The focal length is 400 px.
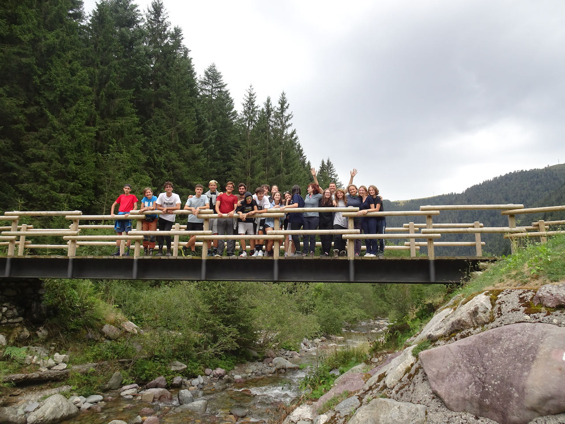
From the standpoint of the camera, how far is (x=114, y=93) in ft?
99.9

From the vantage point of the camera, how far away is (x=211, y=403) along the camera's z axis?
1259 cm

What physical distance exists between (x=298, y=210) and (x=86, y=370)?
9.46 m

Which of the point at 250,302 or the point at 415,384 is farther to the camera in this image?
the point at 250,302

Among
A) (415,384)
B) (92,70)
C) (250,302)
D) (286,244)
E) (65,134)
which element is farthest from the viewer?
(92,70)

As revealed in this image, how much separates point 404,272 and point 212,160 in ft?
108

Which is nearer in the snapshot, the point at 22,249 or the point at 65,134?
the point at 22,249

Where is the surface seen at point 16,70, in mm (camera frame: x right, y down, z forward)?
(-15306, -8154, 23031)

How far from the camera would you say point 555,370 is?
14.0ft

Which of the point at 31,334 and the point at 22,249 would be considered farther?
the point at 31,334

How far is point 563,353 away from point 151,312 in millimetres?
16682

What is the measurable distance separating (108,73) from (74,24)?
382 centimetres

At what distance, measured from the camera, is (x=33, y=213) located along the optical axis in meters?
11.0

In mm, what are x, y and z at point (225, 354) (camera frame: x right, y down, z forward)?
(-2505, 6287, 17703)

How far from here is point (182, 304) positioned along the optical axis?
55.2 ft

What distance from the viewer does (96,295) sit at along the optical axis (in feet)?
59.1

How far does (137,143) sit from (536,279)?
27992mm

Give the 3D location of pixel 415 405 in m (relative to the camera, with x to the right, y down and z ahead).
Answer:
(1.67, 2.42, 5.02)

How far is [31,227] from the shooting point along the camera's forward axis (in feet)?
42.0

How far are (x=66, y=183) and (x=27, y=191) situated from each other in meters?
1.95

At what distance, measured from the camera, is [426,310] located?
397 inches

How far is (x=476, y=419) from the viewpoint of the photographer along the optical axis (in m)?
4.49

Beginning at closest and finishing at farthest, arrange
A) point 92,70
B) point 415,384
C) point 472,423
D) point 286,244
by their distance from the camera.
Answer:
point 472,423 → point 415,384 → point 286,244 → point 92,70
